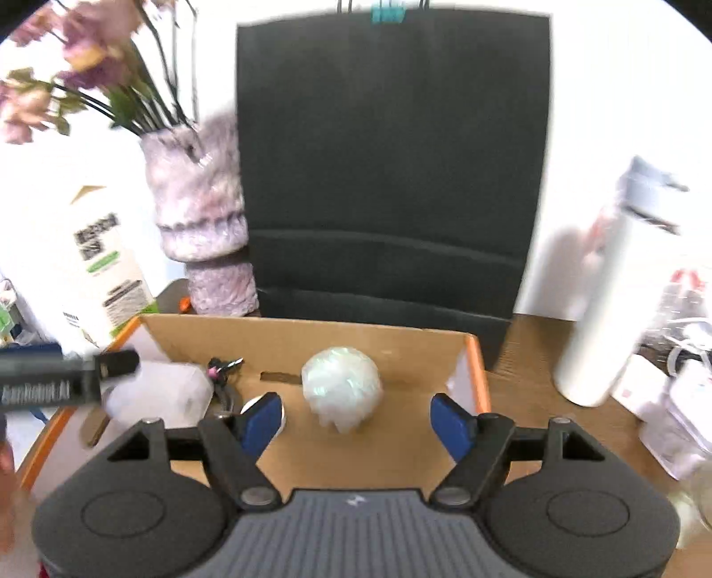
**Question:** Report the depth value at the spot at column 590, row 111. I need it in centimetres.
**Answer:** 22 centimetres.

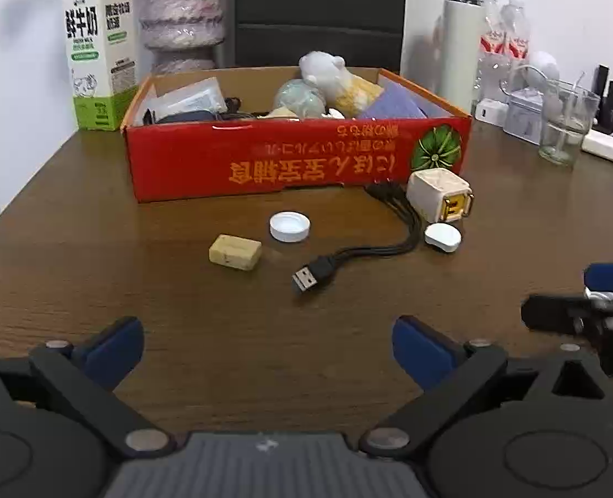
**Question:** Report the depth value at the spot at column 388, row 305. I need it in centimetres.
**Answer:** 25 centimetres.

